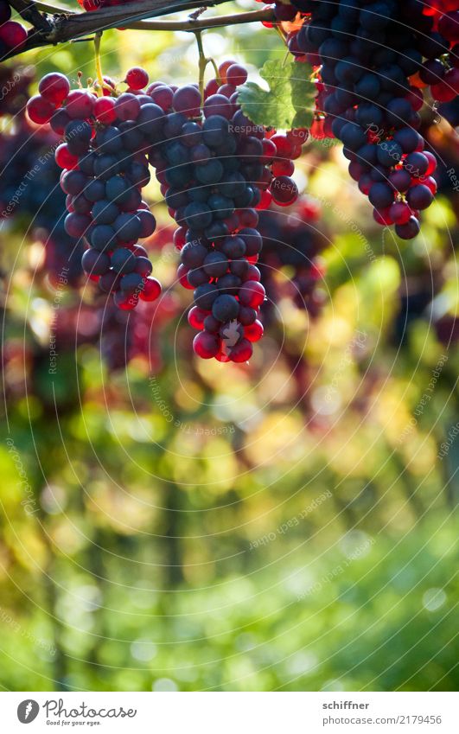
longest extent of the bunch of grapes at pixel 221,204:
17.7 cm.
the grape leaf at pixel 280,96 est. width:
4.6 cm.
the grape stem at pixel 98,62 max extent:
3.9 cm.
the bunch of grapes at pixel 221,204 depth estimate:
65.6 cm.
